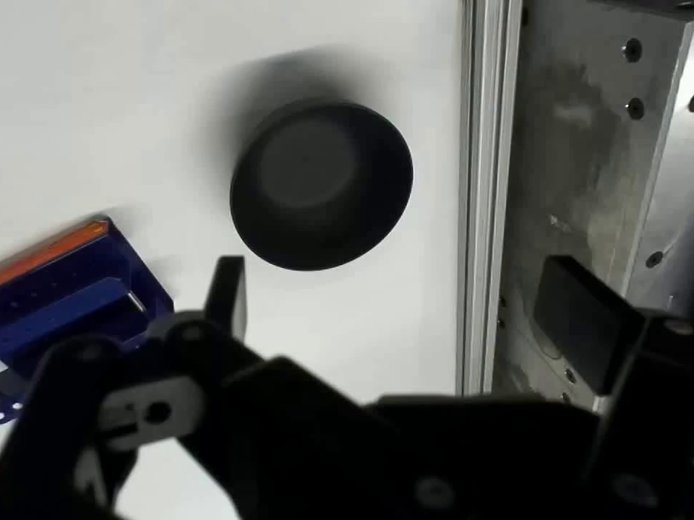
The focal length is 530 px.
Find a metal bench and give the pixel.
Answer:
(578,144)

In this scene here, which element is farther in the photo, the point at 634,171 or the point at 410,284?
the point at 410,284

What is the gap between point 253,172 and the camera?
18.65 inches

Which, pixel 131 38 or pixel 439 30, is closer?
pixel 131 38

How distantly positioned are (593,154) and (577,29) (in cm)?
9.6

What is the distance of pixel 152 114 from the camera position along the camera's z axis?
0.43 metres

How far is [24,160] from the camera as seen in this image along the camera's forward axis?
0.42 meters

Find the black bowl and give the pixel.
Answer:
(321, 186)

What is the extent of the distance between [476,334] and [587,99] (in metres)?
0.31

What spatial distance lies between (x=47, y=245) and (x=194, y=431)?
0.43 m

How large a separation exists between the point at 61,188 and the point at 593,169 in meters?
0.45

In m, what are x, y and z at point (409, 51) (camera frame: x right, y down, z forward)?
(0.054, -0.183, 0.471)

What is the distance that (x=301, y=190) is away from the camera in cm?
50.6

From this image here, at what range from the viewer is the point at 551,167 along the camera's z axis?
493mm

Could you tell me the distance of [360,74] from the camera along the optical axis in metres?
0.47

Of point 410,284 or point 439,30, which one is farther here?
point 410,284

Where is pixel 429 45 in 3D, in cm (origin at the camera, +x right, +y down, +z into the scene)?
(7.2, -18.9, 47.5)

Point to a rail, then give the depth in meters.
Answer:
(485, 216), 0.558 meters

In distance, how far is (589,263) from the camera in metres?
0.48

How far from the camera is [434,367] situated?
710mm
